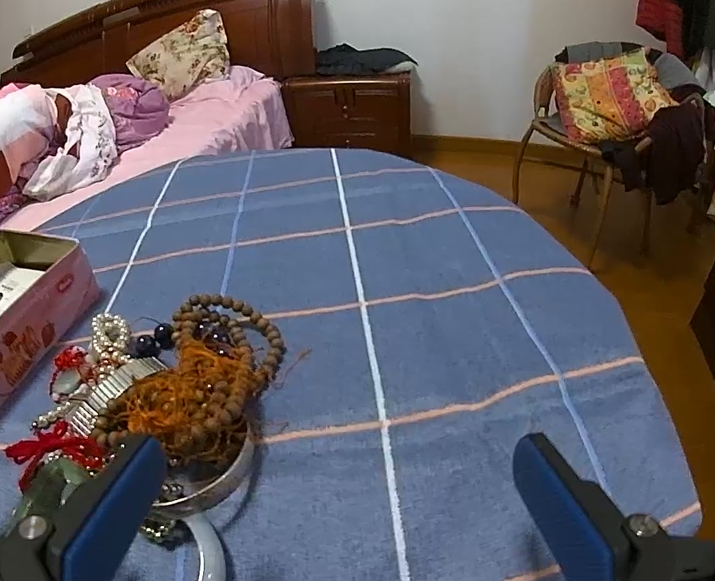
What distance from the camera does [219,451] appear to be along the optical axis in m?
0.16

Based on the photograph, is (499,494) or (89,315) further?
(89,315)

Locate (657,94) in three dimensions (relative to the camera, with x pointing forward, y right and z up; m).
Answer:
(0.962, 0.940, 0.627)

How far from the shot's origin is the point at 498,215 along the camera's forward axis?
0.32 m

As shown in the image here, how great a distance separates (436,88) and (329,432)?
2042 mm

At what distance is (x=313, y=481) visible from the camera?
16.6 centimetres

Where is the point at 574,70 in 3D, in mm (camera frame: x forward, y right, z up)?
(1179, 760, 771)

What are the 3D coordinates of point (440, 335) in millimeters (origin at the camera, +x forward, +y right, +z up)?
(230, 46, -24)

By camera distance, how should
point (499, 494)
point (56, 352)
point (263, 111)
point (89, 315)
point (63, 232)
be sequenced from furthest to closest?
point (263, 111) → point (63, 232) → point (89, 315) → point (56, 352) → point (499, 494)

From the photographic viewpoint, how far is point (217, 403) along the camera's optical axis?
0.17 m

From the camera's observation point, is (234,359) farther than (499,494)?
Yes

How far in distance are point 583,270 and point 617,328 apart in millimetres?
63

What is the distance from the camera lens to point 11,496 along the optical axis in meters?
0.15

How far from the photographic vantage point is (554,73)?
4.015 ft

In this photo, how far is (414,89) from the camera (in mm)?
1900

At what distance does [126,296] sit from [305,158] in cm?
24.4

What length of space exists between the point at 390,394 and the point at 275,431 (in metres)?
0.06

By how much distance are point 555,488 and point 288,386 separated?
0.15 m

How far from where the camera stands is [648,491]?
0.444ft

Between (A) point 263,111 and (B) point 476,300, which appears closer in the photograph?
(B) point 476,300

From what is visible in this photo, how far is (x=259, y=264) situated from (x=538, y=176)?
185.9 centimetres

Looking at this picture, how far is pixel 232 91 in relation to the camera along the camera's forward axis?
1.46m

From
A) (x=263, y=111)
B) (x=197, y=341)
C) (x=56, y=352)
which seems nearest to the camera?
(x=197, y=341)
